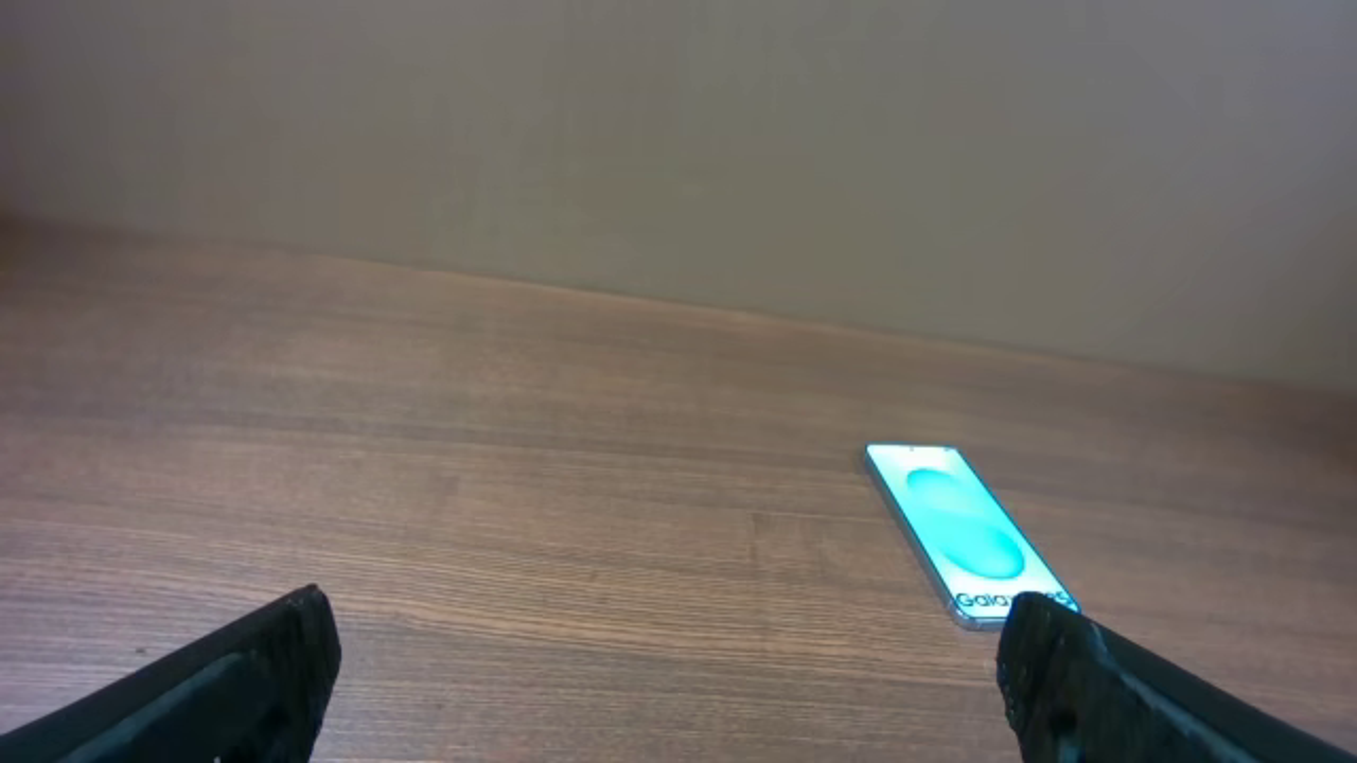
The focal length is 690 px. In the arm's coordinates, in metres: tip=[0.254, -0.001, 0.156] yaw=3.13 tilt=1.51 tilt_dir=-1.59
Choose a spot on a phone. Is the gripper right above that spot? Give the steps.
Phone: pixel (982, 562)
Spot straight below the gripper: below the image
Offset right in the image ≈ 0.192 m
Offset up in the image ≈ 0.208 m
Image right, in the arm's axes = (cos(yaw), sin(yaw)) = (cos(3.13), sin(3.13)) = (-1.000, 0.012)
Image up, in the arm's axes = (-sin(yaw), cos(yaw)) = (-0.012, -1.000)
Move = offset right × image right + offset up × image up = 0.192 × (-1.000, 0.012) + 0.208 × (-0.012, -1.000) = (-0.194, -0.206) m
Goal = tip + move = (0.254, -0.001) + (-0.194, -0.206) = (0.060, -0.207) m
Distance to move = √((-0.194)² + (-0.206)²) = 0.283 m
Lined up (within 0.02 m)? 0.283 ≥ 0.02, so no
